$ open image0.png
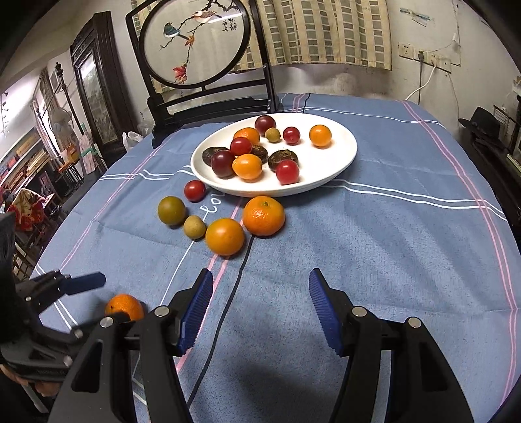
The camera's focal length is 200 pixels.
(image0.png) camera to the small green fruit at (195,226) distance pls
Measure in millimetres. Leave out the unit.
214
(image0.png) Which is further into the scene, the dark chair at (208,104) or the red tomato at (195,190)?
dark chair
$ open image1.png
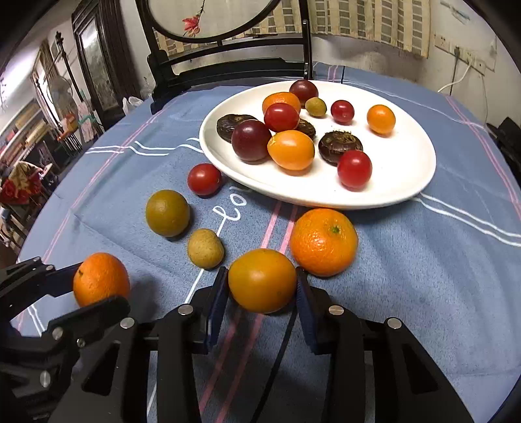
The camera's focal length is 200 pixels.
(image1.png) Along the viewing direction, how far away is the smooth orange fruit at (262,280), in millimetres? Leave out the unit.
98
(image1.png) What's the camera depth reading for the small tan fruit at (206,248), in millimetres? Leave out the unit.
126
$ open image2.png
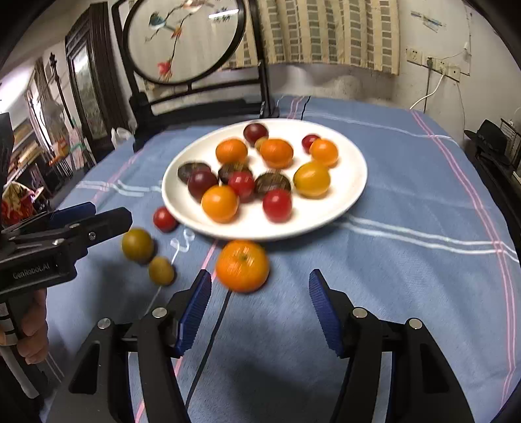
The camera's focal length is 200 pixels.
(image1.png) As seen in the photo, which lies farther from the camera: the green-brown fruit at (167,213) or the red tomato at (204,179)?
red tomato
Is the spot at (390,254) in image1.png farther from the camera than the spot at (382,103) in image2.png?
Nope
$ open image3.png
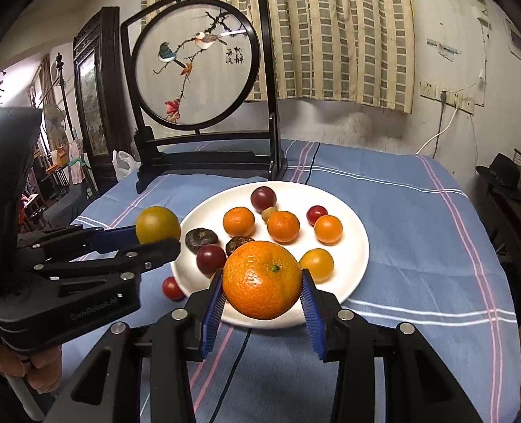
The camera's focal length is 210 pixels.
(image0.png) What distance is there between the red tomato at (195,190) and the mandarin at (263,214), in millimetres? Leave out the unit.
120
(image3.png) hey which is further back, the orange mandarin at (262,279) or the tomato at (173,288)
tomato
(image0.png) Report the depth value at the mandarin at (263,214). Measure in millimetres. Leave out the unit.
195
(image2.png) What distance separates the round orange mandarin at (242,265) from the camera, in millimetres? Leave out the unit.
146
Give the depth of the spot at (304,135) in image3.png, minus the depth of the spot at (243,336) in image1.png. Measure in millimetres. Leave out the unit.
941
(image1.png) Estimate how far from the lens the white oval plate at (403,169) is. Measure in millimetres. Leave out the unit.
157
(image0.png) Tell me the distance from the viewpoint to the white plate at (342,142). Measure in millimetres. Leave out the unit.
287
